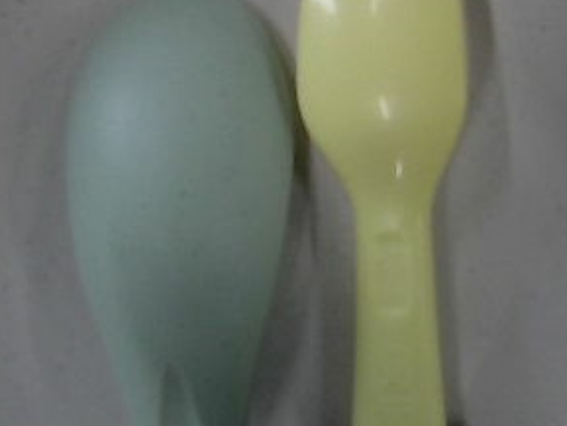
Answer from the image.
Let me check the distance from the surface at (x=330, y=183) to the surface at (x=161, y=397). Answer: ~0.04 m
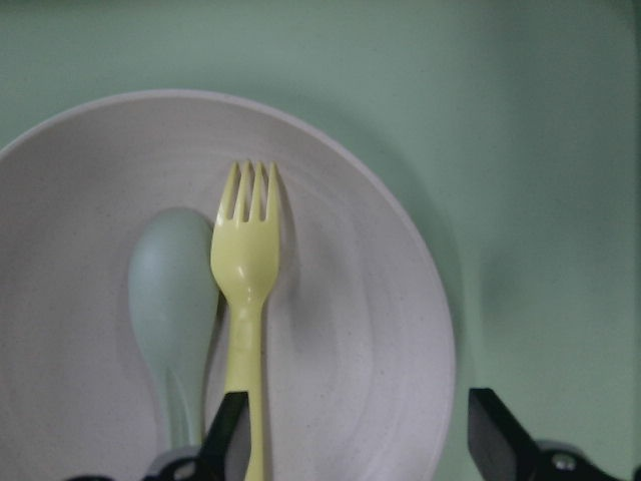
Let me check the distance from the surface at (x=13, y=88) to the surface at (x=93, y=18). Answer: ~0.04 m
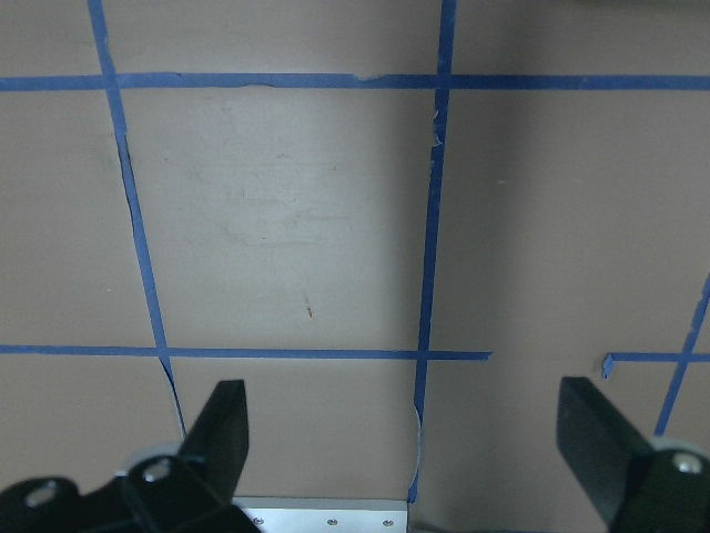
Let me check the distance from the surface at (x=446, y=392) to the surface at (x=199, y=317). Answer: ~0.24 m
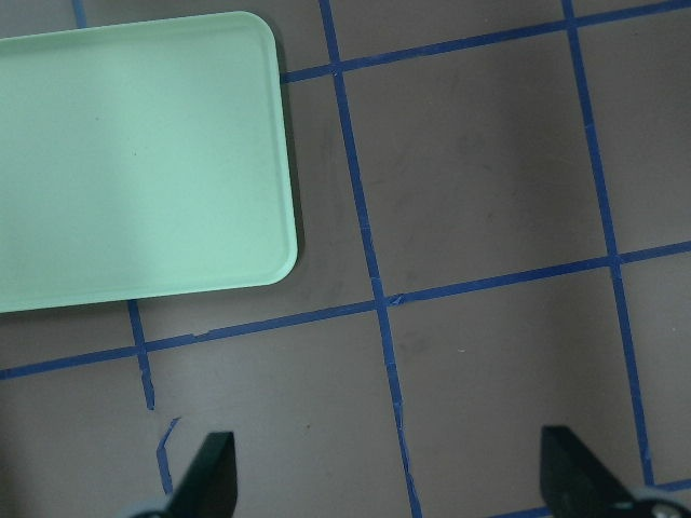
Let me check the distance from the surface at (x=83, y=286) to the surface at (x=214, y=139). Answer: ~0.19 m
